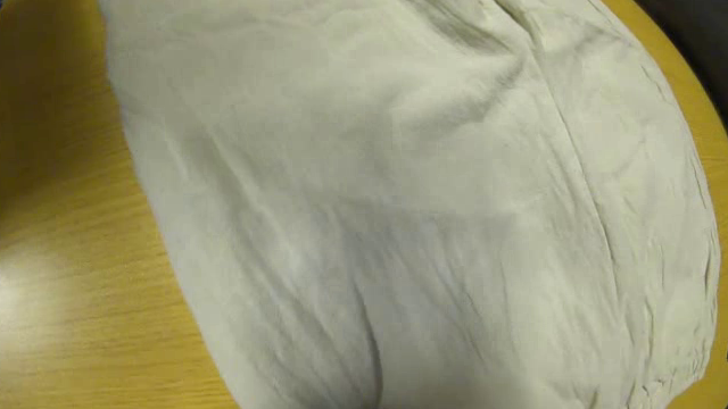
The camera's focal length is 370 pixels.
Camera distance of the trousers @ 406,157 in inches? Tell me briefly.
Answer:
That's 5.6 inches.
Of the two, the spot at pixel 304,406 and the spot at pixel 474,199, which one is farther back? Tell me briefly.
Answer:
It's the spot at pixel 474,199.
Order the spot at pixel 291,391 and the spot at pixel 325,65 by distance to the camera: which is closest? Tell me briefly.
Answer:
Looks like the spot at pixel 291,391.
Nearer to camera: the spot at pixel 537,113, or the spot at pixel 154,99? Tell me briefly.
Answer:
The spot at pixel 154,99 sits closer.
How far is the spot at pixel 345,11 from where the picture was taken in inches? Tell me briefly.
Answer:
6.0 inches.
